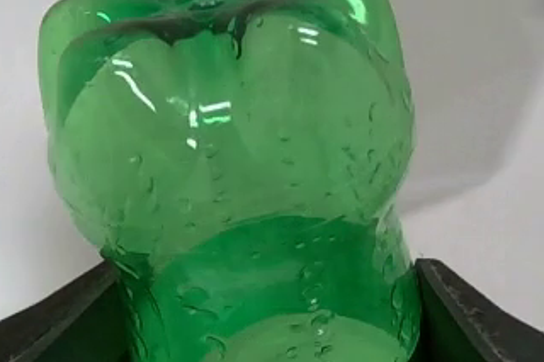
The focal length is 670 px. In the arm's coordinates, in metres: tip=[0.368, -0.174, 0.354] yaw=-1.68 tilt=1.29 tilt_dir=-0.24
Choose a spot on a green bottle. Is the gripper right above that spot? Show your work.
Green bottle: at (230, 118)
Where the gripper would land: (277, 271)
Error right in the image: about -0.028 m
Error up in the image: about 0.008 m
Image right, in the arm's axes = (cos(yaw), sin(yaw)) = (cos(-1.68), sin(-1.68)) = (-0.109, -0.994)
Image up, in the arm's axes = (-sin(yaw), cos(yaw)) = (0.994, -0.109)
Move = error right * image right + error up * image up = -0.028 * (-0.109, -0.994) + 0.008 * (0.994, -0.109) = (0.011, 0.027) m
Goal = tip + move = (0.368, -0.174) + (0.011, 0.027) = (0.379, -0.147) m
Distance to move = sqrt(0.011^2 + 0.027^2) = 0.029 m
Lined up (within 0.02 m)? 0.029 >= 0.02, so no
